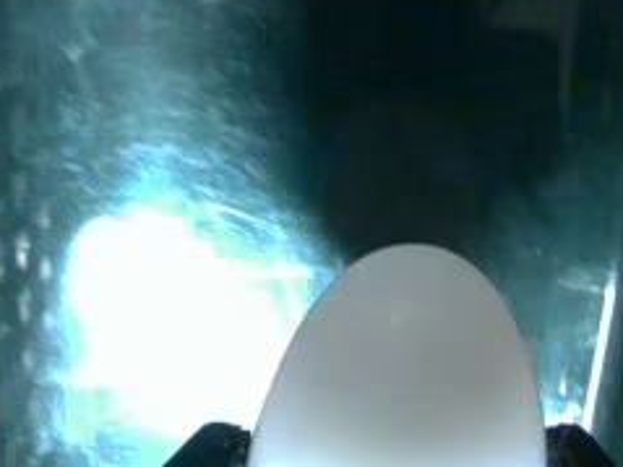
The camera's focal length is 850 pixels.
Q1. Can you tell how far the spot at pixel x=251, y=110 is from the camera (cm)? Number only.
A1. 12.1

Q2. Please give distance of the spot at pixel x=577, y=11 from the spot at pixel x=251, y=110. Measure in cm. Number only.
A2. 4.7

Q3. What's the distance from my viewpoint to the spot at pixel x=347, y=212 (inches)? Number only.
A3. 4.9

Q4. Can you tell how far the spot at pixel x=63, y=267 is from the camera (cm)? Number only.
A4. 13.3

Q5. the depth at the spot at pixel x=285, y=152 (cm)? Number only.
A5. 12.3

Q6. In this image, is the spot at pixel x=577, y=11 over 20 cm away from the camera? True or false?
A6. false

